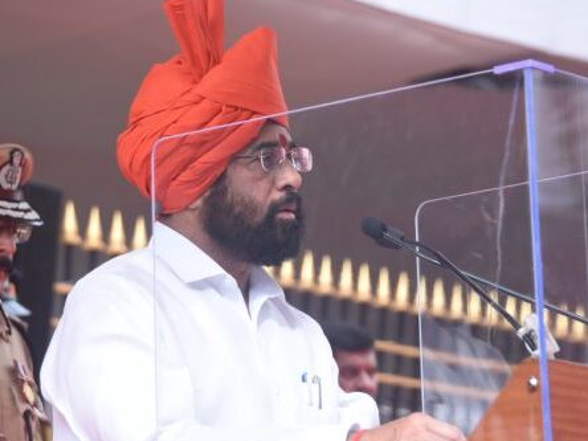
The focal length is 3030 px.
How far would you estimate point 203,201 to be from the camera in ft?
17.6

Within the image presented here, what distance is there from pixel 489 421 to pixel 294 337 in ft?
2.96

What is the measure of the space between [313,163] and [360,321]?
0.89ft

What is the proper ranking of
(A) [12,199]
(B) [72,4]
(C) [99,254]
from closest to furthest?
(A) [12,199] < (B) [72,4] < (C) [99,254]

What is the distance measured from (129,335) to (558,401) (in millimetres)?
1271

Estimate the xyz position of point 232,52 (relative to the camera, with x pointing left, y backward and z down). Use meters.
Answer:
(0.12, -5.84, -0.32)

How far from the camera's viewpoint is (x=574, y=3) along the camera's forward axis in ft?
33.1

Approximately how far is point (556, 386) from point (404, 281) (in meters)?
0.66

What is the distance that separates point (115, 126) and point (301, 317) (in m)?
7.50

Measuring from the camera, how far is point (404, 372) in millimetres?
4700

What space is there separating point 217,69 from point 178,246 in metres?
0.45

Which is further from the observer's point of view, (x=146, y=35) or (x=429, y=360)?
(x=146, y=35)

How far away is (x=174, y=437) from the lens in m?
4.92

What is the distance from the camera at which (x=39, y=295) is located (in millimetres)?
10766

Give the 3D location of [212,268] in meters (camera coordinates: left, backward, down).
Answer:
(0.14, -5.34, 0.08)

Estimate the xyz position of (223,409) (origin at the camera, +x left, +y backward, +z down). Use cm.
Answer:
(12, -500, 31)

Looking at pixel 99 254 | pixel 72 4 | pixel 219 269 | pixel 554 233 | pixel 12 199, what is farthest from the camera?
pixel 99 254

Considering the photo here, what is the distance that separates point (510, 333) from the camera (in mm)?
4401

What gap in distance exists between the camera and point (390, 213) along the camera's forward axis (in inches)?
187

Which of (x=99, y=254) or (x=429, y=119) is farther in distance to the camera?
(x=99, y=254)

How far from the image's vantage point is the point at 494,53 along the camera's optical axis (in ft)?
34.0

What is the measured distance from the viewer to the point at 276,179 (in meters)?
5.06
